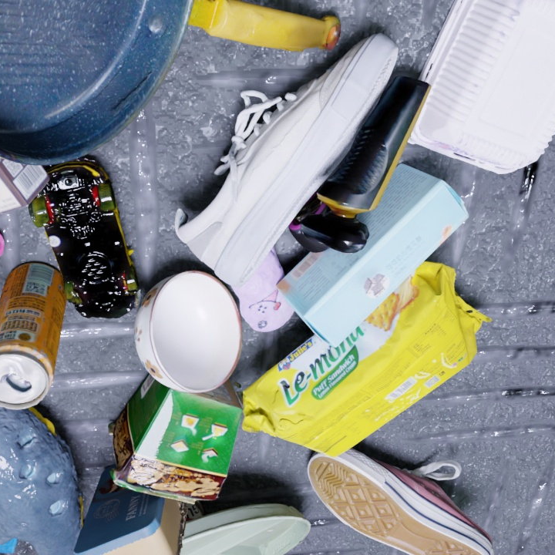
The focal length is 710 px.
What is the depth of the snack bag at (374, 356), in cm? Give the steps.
Opposite edges: (242, 428), (455, 279)
Real size across the line of sight ≈ 26.1 cm
Size in pixels = √((455 - 242)² + (428 - 279)²) = 260 px
Distance from the camera = focal length · real size / size in pixels = 710 · 26.1 / 260 = 71.3 cm
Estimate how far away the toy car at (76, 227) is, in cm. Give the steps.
Opposite edges: (61, 163), (108, 318)
Real size across the line of sight ≈ 14.5 cm
Size in pixels = √((108 - 61)² + (318 - 163)²) = 162 px
Distance from the camera = focal length · real size / size in pixels = 710 · 14.5 / 162 = 63.5 cm
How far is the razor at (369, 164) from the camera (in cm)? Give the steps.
Opposite edges: (427, 83), (309, 252)
Real size across the line of sight ≈ 17.4 cm
Size in pixels = √((427 - 309)² + (252 - 83)²) = 206 px
Distance from the camera = focal length · real size / size in pixels = 710 · 17.4 / 206 = 60.0 cm
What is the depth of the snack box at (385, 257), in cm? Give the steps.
Opposite edges: (303, 321), (444, 181)
Real size across the line of sight ≈ 18.2 cm
Size in pixels = √((444 - 303)² + (321 - 181)²) = 199 px
Distance from the camera = focal length · real size / size in pixels = 710 · 18.2 / 199 = 64.9 cm
